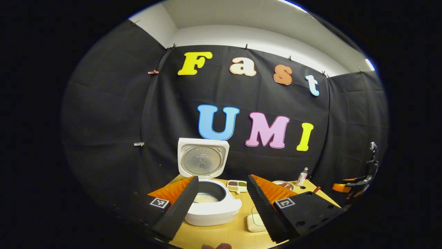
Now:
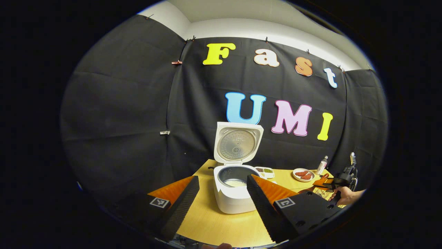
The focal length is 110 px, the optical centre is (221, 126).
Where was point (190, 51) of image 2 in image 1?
[168, 60]
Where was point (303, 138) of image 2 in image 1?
[280, 150]
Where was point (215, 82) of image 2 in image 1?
[188, 94]
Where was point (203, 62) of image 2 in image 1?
[178, 72]
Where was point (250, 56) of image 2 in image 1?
[226, 65]
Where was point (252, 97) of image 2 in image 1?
[225, 109]
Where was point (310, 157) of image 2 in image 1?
[289, 168]
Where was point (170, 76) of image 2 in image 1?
[145, 87]
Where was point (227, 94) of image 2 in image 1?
[199, 107]
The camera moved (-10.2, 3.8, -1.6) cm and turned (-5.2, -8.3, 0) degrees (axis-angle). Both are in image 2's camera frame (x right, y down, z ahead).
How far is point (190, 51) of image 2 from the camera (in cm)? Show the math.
In image 1: (168, 60)
Lens distortion: too large to triangulate
Depth ~ 88.5 cm
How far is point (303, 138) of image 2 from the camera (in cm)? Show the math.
In image 1: (280, 150)
Lens distortion: too large to triangulate
Depth ~ 77.4 cm
